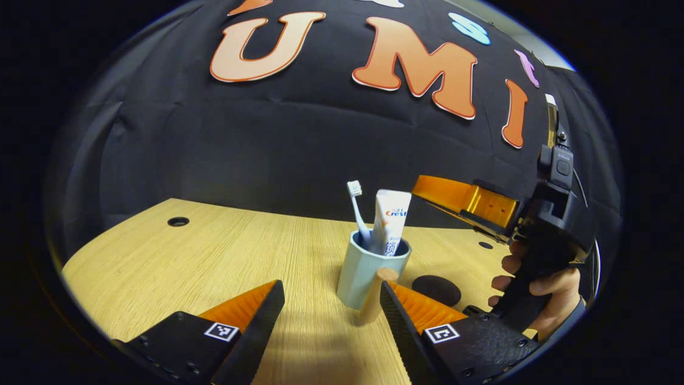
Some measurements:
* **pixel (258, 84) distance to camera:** 368 mm.
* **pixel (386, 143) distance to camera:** 460 mm.
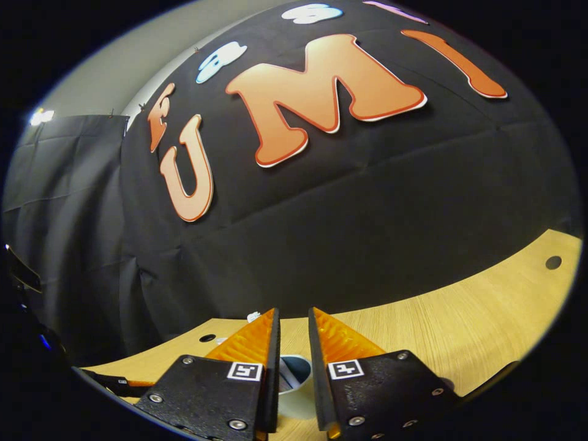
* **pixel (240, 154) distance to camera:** 386 mm.
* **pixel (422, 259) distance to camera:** 285 mm.
